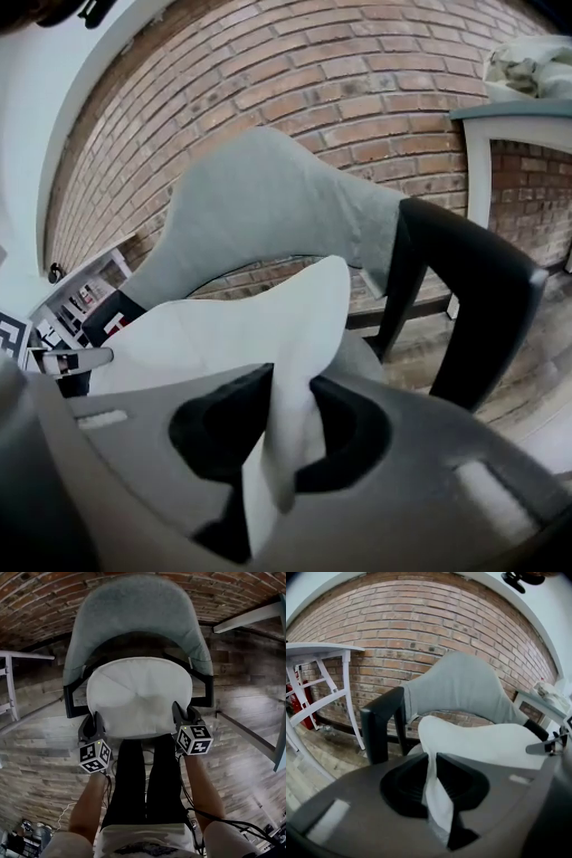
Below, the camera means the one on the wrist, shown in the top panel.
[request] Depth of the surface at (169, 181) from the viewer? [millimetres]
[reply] I'd say 445 millimeters.
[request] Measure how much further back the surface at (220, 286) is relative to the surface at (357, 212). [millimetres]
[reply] Approximately 534 millimeters.
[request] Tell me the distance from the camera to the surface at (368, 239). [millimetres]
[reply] That's 173 millimeters.
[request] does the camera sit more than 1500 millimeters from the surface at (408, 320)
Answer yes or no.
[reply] No
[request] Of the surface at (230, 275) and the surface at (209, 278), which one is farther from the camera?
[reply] The surface at (230, 275) is further away.
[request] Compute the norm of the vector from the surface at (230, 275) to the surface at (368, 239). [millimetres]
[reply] I'd say 576 millimeters.
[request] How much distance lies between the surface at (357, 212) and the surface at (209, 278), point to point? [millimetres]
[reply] roughly 339 millimeters
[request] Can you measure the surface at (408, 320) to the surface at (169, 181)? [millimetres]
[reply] approx 1091 millimeters
